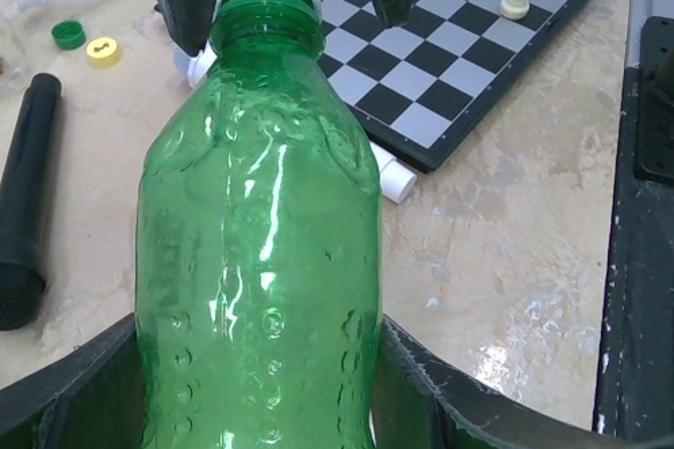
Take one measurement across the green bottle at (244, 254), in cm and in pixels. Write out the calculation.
Real size ≈ 5.5 cm
Opposite edges: (137, 254), (379, 254)
Apparent size = 379 - 137 = 242 px
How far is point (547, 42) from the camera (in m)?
0.468
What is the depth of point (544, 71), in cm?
47.3
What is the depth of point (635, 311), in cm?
34.6
